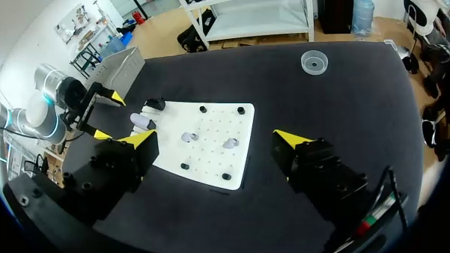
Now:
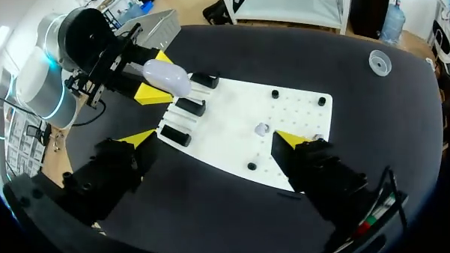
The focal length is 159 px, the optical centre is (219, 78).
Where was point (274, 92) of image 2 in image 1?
[201, 108]
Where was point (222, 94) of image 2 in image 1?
[168, 114]
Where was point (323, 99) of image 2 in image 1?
[241, 108]
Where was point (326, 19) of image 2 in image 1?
[293, 26]
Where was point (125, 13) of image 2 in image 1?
[106, 46]
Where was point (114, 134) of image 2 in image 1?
hidden
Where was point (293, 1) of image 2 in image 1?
[259, 14]
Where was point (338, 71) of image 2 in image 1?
[264, 80]
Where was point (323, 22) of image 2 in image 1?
[291, 30]
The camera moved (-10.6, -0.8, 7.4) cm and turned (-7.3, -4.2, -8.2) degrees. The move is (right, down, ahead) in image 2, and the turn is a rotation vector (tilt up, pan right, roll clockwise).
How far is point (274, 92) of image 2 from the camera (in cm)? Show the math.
Same point in image 1: (201, 108)
Lens distortion: small
Corrected for the turn = (201, 108) rotated by (7.3, 4.2, 8.2) degrees = (210, 85)
Disparity in x = 210 - 274 = -64 px
Pixels from centre = 210 - 219 = -9 px
Depth = (focal length · move right - pixels from centre · move ahead) / disparity = (159 · (-10.6) - (-9) · 7.4) / (-64) = (-1685.4 - (-66.6)) / (-64) = -1618.8 / (-64) = 25.3 cm
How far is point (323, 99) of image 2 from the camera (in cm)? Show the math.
Same point in image 1: (241, 108)
Lens distortion: too large to triangulate
Estimated depth ≈ 20.7 cm
